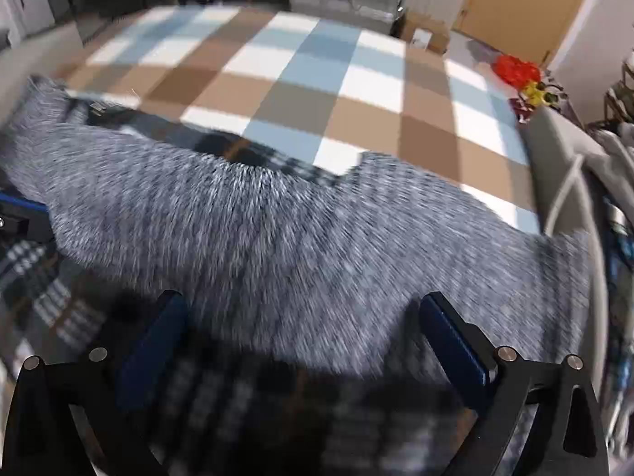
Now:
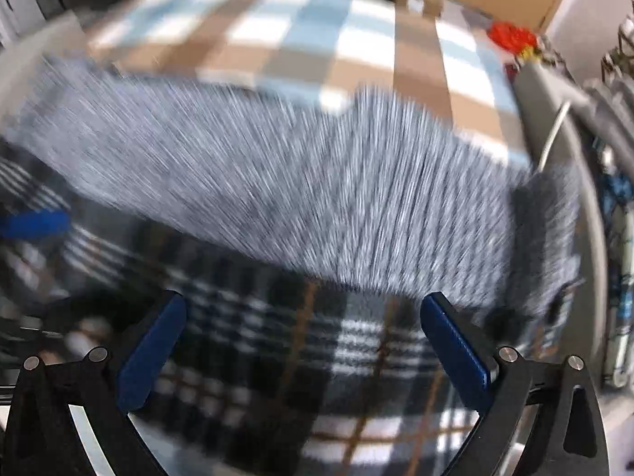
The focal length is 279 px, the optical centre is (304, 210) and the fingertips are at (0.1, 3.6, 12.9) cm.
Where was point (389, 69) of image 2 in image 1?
[396, 111]
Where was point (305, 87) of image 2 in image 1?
[304, 128]
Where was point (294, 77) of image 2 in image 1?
[293, 116]
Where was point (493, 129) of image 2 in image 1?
[502, 182]
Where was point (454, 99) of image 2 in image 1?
[463, 147]
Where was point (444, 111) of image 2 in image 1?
[451, 160]
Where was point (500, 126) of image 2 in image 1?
[509, 180]
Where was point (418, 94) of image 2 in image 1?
[424, 139]
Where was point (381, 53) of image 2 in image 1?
[387, 95]
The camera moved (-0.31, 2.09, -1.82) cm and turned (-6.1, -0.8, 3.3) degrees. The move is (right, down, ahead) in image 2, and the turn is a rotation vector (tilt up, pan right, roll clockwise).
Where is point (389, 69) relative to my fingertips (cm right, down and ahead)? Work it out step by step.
Match in image 1: (396, 111)
Lens distortion: too large to triangulate
Estimated depth ≈ 25.2 cm
Right of the camera ≈ 8.8 cm
Down from the camera ≈ -14.6 cm
Offset = (right, down, depth) - fingertips = (8.8, -14.6, 25.2) - (0.1, 3.6, 12.9) = (8.7, -18.2, 12.3) cm
Would the fingertips close on that exact spot? no
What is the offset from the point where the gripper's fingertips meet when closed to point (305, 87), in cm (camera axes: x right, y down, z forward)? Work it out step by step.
Match in image 1: (304, 128)
Lens distortion: too large to triangulate
Estimated depth ≈ 23.2 cm
Right of the camera ≈ 0.1 cm
Down from the camera ≈ -11.0 cm
Offset = (right, down, depth) - fingertips = (0.1, -11.0, 23.2) - (0.1, 3.6, 12.9) = (0.0, -14.6, 10.3) cm
Would the fingertips close on that exact spot? no
